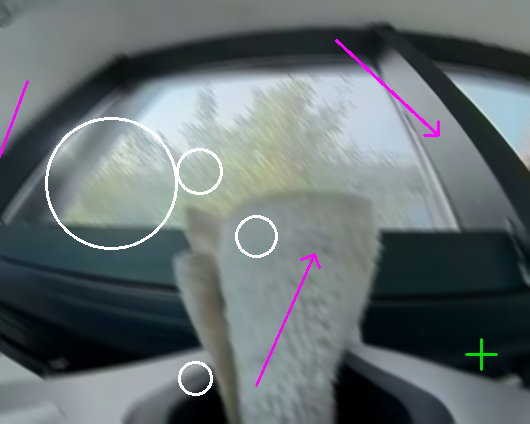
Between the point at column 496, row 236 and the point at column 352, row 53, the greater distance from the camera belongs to the point at column 352, row 53.
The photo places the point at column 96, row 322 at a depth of 0.14 meters.
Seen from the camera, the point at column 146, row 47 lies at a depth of 0.86 meters.
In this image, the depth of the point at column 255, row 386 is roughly 0.07 meters.
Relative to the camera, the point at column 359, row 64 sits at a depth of 0.67 meters.
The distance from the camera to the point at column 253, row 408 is 0.07 meters.
